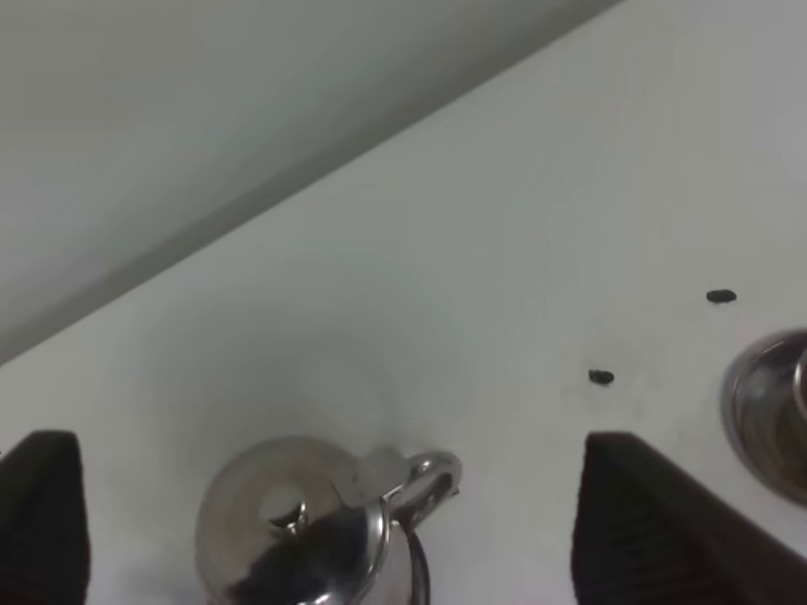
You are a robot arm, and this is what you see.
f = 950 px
Estimate the sideways and vertical offset of the stainless steel teapot at (309, 522) from the gripper's line of sight. Report lengths in cm. Count right and up as positive. [-0.3, -16.3]
Along the gripper's pointing direction, would the stainless steel teapot at (309, 522) lie beyond a 9 centimeters advance? Reply YES or NO. YES
